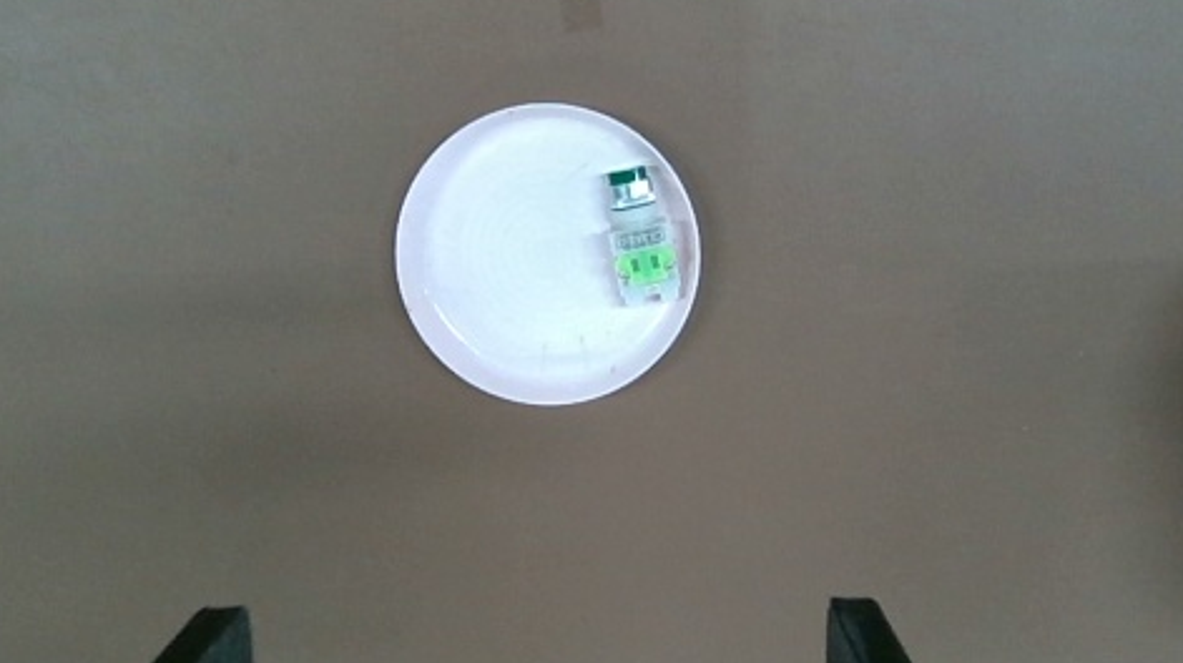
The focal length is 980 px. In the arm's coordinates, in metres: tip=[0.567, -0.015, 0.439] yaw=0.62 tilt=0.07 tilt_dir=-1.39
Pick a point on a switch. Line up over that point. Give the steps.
Switch: at (644, 244)
Spot straight below the gripper: (612, 251)
Gap right in the image ≈ 0.018 m
Gap up in the image ≈ 0.004 m
Image right, in the arm's axes = (cos(yaw), sin(yaw)) = (cos(0.62), sin(0.62)) = (0.814, 0.581)
Image up, in the arm's axes = (-sin(yaw), cos(yaw)) = (-0.581, 0.814)
Move = gap right * image right + gap up * image up = 0.018 * (0.814, 0.581) + 0.004 * (-0.581, 0.814) = (0.012, 0.014) m
Goal = tip + move = (0.567, -0.015) + (0.012, 0.014) = (0.579, -0.001) m
Length of the move = sqrt(0.012^2 + 0.014^2) = 0.018 m
Already lined up (within 0.02 m)? 0.018 < 0.02, so yes
